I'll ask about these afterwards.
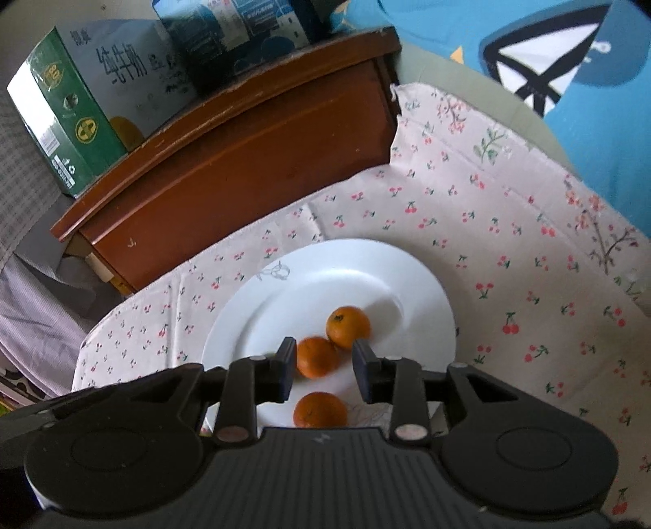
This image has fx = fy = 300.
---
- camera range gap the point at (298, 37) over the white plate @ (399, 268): 138 mm
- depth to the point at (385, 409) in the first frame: 170 mm
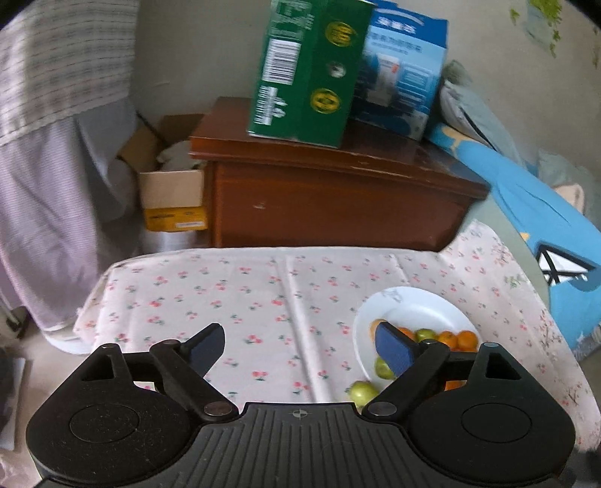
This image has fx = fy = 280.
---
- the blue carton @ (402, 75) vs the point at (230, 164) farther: the blue carton @ (402, 75)
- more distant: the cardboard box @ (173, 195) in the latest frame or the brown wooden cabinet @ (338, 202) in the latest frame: the cardboard box
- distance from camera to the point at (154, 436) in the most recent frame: 46 mm
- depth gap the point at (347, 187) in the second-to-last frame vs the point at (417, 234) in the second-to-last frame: 79 mm
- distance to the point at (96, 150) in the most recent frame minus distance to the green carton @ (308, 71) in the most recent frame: 71 mm
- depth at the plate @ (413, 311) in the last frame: 373 mm
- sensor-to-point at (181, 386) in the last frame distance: 68 mm
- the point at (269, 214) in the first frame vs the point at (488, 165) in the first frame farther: the point at (269, 214) in the first frame
